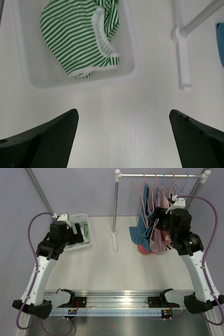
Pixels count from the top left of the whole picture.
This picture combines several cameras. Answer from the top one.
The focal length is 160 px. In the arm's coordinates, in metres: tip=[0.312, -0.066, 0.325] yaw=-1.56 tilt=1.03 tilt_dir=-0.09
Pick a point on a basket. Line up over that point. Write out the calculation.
Basket: pixel (132, 71)
Where the gripper would land: (108, 116)
Error right in the image ~ 0.049 m
Error up in the image ~ 0.104 m
Image right, in the arm's axes = (cos(yaw), sin(yaw)) = (cos(-1.56), sin(-1.56)) = (0.011, -1.000)
Image up, in the arm's axes = (-sin(yaw), cos(yaw)) = (1.000, 0.011)
Move = error right * image right + error up * image up = 0.049 * (0.011, -1.000) + 0.104 * (1.000, 0.011) = (0.105, -0.048) m
New position = tip + move = (0.312, -0.066) + (0.105, -0.048) = (0.417, -0.114) m
Length of the move = sqrt(0.105**2 + (-0.048)**2) = 0.115 m
Lined up already (within 0.02 m)? 0.115 >= 0.02, so no
